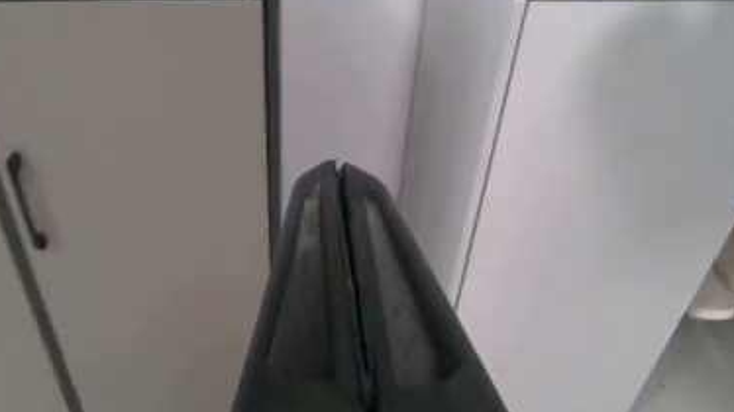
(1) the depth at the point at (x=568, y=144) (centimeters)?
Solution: 56.9 centimeters
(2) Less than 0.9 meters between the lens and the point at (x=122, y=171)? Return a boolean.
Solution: True
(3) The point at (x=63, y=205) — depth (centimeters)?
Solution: 56.1 centimeters
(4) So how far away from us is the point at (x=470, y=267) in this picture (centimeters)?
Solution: 65.3 centimeters
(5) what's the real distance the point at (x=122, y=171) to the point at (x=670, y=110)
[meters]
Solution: 0.454 meters
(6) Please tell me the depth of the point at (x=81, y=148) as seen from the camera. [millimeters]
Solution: 524 millimeters
